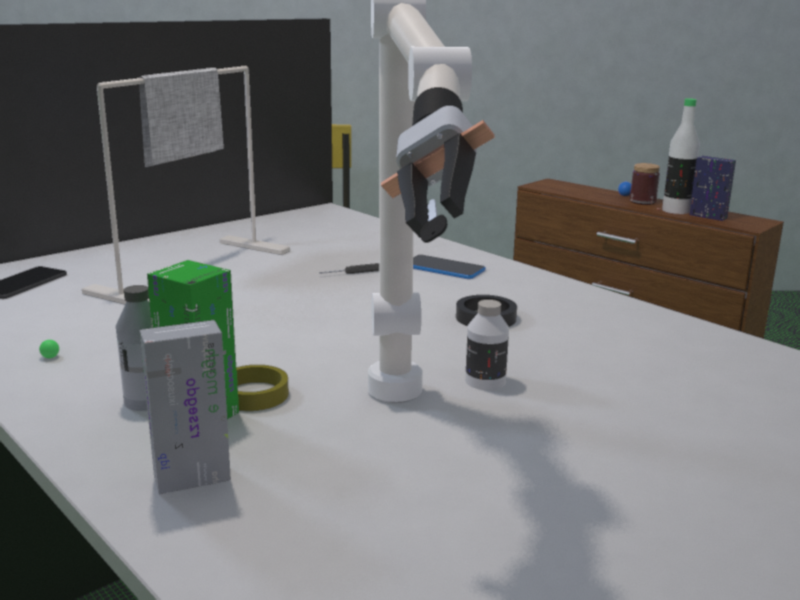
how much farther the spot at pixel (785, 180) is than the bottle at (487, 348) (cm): 274
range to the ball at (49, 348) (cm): 124
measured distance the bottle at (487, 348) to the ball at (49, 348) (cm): 63
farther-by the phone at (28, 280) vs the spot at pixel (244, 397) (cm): 45
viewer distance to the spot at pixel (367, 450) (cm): 102
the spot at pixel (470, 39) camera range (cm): 363
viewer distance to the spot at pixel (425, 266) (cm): 166
